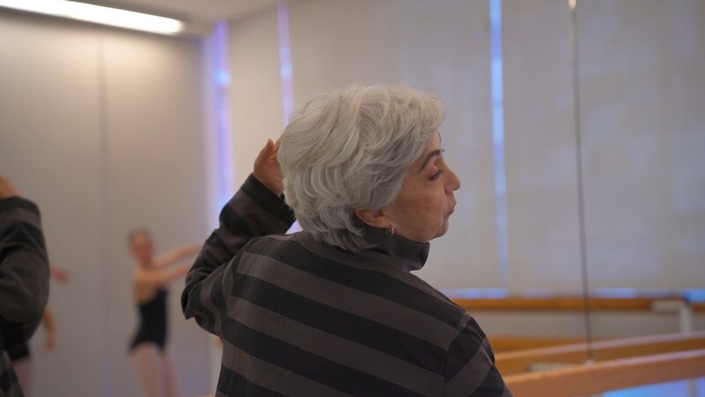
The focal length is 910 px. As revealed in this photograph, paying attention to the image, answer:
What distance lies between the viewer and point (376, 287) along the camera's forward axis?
3.51ft

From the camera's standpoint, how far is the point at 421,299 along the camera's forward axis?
1.04m

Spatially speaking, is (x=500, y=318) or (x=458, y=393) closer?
(x=458, y=393)

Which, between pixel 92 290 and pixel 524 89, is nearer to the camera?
pixel 92 290

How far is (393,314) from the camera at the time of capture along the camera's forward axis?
104 centimetres

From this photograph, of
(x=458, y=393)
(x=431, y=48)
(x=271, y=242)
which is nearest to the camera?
(x=458, y=393)

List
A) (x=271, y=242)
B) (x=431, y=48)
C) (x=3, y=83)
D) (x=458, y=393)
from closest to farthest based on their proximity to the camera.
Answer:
(x=458, y=393) → (x=271, y=242) → (x=3, y=83) → (x=431, y=48)

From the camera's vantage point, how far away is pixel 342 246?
3.66 feet

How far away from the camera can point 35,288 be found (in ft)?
5.16

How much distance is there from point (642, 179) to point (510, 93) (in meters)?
0.52

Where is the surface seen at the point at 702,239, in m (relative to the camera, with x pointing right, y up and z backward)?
(1.09, -0.13, -2.82)

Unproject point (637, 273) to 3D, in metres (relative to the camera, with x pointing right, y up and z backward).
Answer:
(0.89, -0.23, -2.83)

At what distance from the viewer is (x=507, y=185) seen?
2754 millimetres

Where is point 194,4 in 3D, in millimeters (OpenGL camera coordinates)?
(-338, 414, -1948)

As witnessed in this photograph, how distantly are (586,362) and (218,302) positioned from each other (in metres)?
1.81

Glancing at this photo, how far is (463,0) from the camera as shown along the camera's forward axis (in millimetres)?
2658

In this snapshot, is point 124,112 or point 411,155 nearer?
point 411,155

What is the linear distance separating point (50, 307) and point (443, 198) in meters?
0.93

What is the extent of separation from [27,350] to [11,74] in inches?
20.1

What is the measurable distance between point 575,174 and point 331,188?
6.05 feet

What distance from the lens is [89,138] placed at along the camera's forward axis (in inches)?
70.2

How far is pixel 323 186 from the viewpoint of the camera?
3.62ft

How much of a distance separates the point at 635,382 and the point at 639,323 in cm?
64
